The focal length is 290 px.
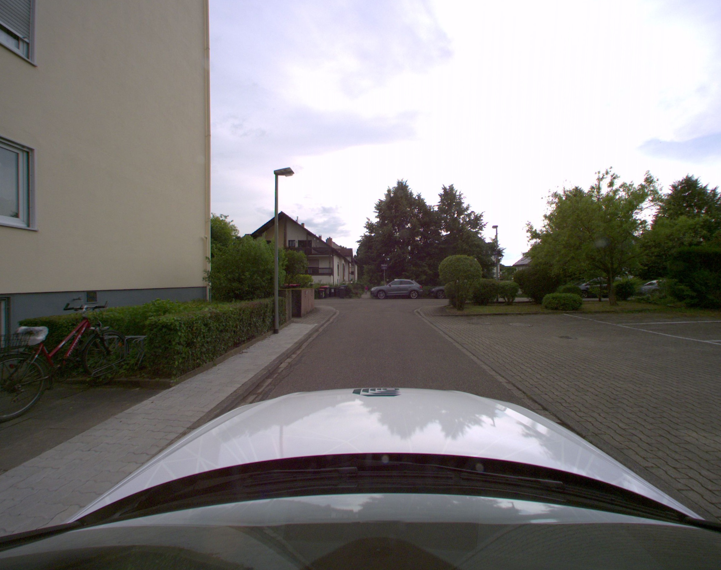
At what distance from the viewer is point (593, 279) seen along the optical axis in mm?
15731

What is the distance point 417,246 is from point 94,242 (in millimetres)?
22991

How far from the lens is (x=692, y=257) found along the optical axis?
1141cm

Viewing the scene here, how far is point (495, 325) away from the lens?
32.0 ft

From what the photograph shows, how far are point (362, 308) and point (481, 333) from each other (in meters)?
8.59

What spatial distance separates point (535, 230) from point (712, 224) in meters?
23.0

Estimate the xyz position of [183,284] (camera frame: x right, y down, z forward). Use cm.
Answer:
(-533, -2, 885)

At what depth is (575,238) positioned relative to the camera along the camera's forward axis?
49.0 feet

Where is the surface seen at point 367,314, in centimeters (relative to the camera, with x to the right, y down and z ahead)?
(36, 129, 1268)

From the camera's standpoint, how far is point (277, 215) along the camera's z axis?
810 centimetres

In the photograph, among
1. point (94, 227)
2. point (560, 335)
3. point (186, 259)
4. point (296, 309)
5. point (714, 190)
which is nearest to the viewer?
point (94, 227)

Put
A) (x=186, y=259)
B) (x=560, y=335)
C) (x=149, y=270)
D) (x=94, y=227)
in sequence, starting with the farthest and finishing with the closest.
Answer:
(x=186, y=259)
(x=560, y=335)
(x=149, y=270)
(x=94, y=227)

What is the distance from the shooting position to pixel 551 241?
13647mm

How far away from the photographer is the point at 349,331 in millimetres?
8566

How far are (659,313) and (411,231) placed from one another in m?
17.5

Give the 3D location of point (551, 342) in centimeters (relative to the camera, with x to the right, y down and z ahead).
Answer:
(480, 142, 697)

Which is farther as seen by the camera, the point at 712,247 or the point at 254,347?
the point at 712,247

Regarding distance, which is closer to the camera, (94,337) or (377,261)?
(94,337)

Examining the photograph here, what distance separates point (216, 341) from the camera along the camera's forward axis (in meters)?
5.16

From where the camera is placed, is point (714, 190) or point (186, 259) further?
point (714, 190)

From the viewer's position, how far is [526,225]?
16.4m

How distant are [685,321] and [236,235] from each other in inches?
2580

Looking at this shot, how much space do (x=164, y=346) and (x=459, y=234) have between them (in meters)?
28.5
